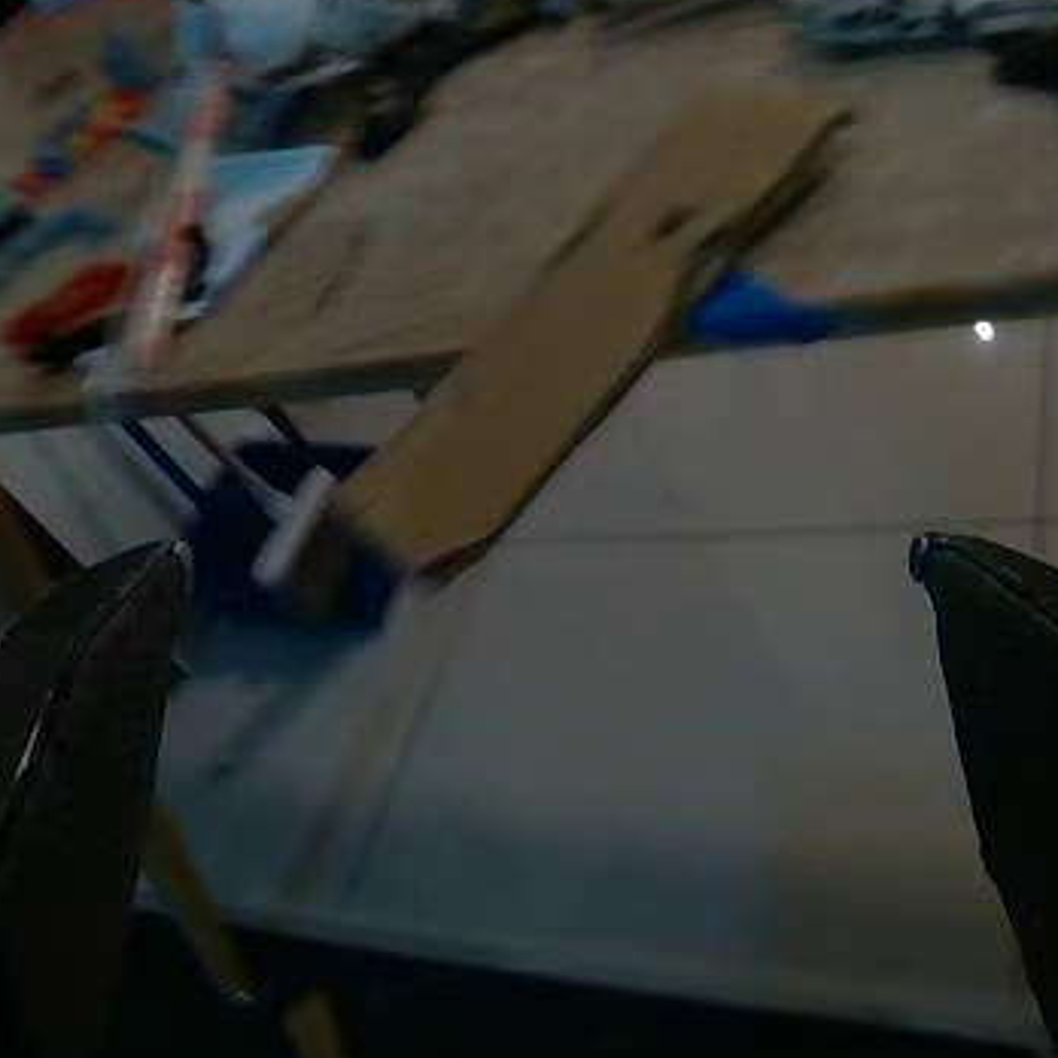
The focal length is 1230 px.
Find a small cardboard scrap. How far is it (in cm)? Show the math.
Location: (737, 159)
Endpoints: (384, 550), (799, 89)
Apparent span = √((799 − 384)² + (550 − 89)²) = 620 px
Actual span ≈ 15.4 cm
Distance = focal length × actual span ÷ apparent span = 1230 × 15.4 ÷ 620 = 30.6 cm
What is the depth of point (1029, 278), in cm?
23.8
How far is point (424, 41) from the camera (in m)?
0.474
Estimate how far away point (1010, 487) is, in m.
1.143
